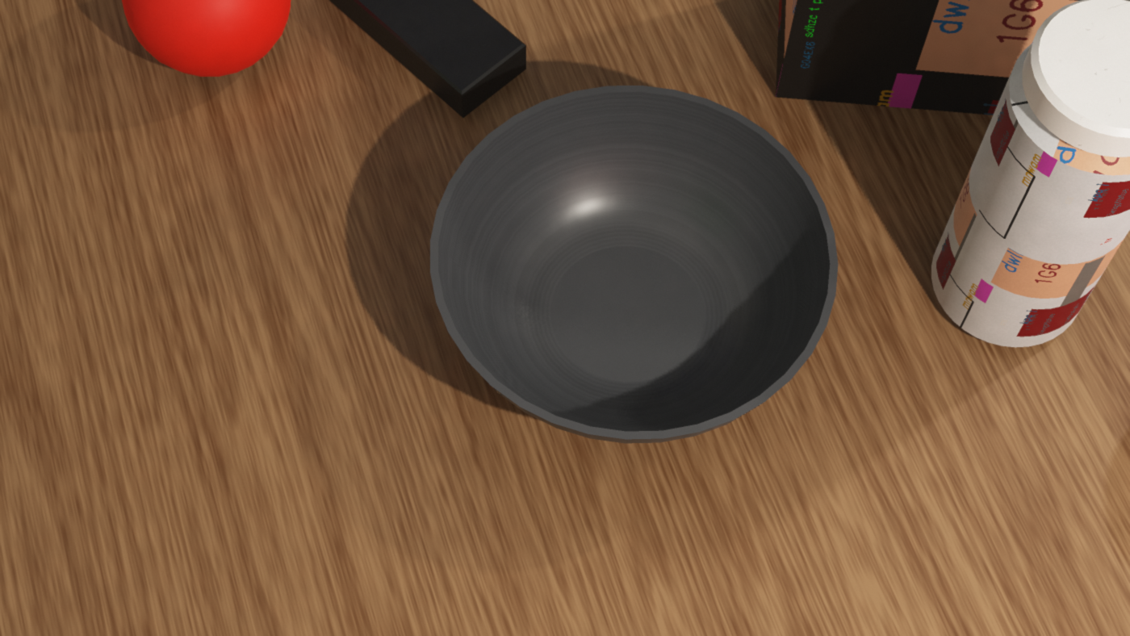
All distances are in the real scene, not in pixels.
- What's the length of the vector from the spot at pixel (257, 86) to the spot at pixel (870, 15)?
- 25.6 centimeters
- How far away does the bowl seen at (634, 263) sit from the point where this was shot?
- 66.4 centimeters
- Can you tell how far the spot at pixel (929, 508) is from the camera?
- 62.2 centimeters
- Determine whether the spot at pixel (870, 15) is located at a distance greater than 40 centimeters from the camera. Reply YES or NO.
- YES
